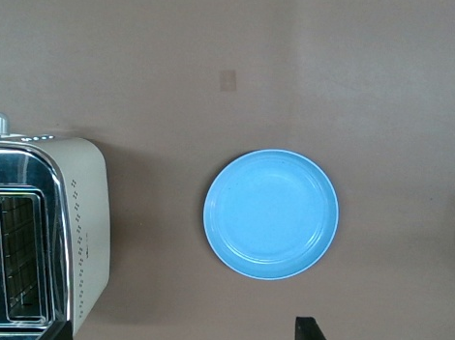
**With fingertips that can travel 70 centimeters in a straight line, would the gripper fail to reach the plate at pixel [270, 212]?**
no

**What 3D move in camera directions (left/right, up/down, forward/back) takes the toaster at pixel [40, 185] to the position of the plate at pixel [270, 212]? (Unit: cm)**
right 26.3 centimeters, then down 4.1 centimeters, then forward 18.8 centimeters

